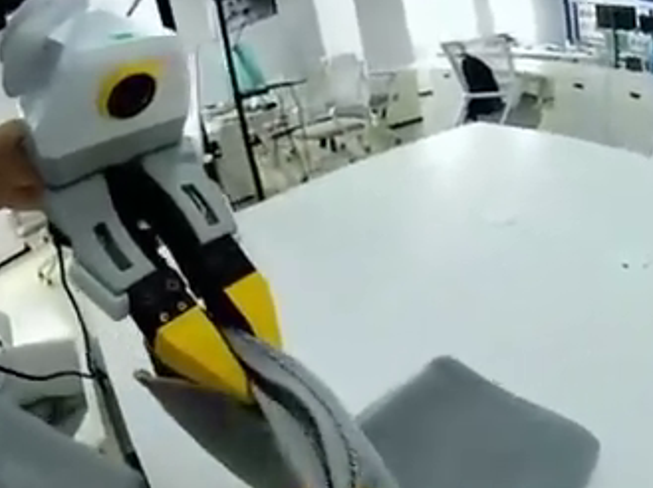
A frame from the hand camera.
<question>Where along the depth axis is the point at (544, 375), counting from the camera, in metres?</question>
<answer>roughly 0.34 m</answer>
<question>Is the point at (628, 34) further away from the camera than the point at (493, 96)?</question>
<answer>yep</answer>
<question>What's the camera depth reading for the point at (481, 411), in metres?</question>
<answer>roughly 0.32 m</answer>
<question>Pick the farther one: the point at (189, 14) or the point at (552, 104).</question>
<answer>the point at (189, 14)</answer>
